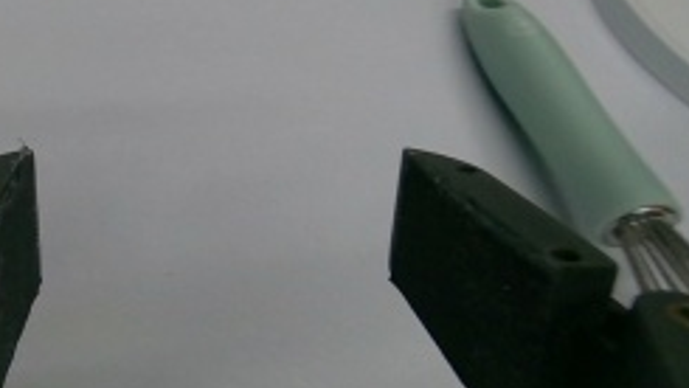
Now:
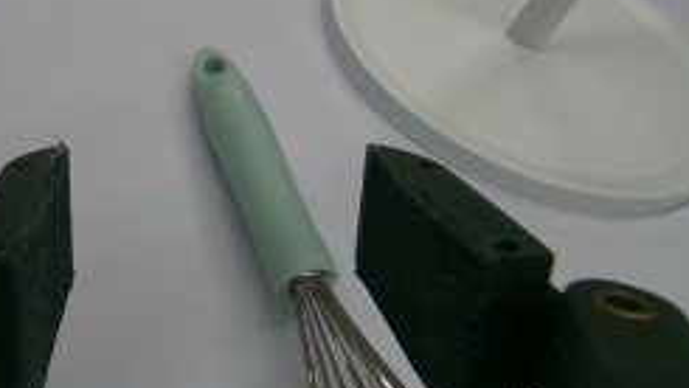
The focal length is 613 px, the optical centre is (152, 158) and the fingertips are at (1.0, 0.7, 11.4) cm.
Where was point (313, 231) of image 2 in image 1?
[642, 166]
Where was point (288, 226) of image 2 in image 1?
[610, 158]
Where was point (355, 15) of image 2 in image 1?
out of view
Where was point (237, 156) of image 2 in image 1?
[534, 86]
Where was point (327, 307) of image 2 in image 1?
[667, 251]
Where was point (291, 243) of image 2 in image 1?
[616, 176]
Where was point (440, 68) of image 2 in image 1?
out of view
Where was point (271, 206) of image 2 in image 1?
[584, 139]
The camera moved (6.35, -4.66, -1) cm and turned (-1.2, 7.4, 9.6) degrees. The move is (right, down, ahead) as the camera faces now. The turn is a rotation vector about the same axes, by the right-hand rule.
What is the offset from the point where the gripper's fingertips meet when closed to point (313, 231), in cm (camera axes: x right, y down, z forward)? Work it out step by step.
Match in image 1: (642, 166)
Lens distortion: small
Corrected for the turn = (642, 166) rotated by (1.2, -7.4, -9.6) degrees = (519, 84)
Disparity in x = 519 − 313 = 206 px
Pixels from centre = 519 − 152 = 367 px
Depth = (focal length × move right − pixels from centre × move ahead) ÷ disparity = (613 × 6.35 − 367 × (-1)) ÷ 206 = (3892.55 − (-367)) ÷ 206 = 4259.55 ÷ 206 = 20.7 cm
Right of the camera = (x − centre x) × depth ÷ focal length = (313 − 152) × 20.7 ÷ 613 = 5.4 cm
Down from the camera = (y − centre y) × depth ÷ focal length = (231 − 158) × 20.7 ÷ 613 = 2.5 cm
From the fingertips = (right, down, depth) − fingertips = (5.4, 2.5, 20.7) − (1.0, 0.7, 11.4) = (4.4, 1.8, 9.3) cm
Between the fingers? no
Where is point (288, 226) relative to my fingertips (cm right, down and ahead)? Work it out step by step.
Match in image 1: (610, 158)
Lens distortion: small
Corrected for the turn = (610, 158) rotated by (1.2, -7.4, -9.6) degrees = (491, 82)
Disparity in x = 491 − 288 = 203 px
Pixels from centre = 491 − 152 = 339 px
Depth = (focal length × move right − pixels from centre × move ahead) ÷ disparity = (613 × 6.35 − 339 × (-1)) ÷ 203 = (3892.55 − (-339)) ÷ 203 = 4231.55 ÷ 203 = 20.8 cm
Right of the camera = (x − centre x) × depth ÷ focal length = (288 − 152) × 20.8 ÷ 613 = 4.6 cm
Down from the camera = (y − centre y) × depth ÷ focal length = (226 − 158) × 20.8 ÷ 613 = 2.3 cm
From the fingertips = (right, down, depth) − fingertips = (4.6, 2.3, 20.8) − (1.0, 0.7, 11.4) = (3.6, 1.6, 9.4) cm
Between the fingers? no
